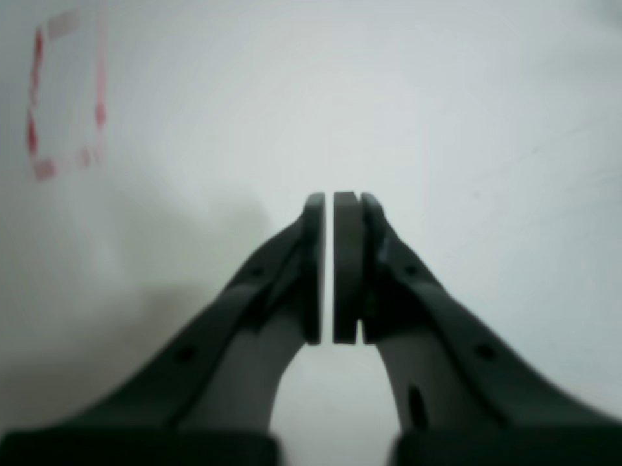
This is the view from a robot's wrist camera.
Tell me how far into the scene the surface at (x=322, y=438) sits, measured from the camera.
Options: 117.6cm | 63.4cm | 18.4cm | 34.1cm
18.4cm
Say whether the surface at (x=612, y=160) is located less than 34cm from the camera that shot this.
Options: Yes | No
Yes
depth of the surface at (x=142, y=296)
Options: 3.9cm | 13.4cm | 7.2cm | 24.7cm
24.7cm
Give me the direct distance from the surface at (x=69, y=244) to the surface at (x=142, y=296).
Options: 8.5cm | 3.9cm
8.5cm
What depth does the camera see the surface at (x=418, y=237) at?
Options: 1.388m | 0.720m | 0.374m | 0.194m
0.194m
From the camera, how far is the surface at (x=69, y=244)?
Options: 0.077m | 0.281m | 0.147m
0.281m
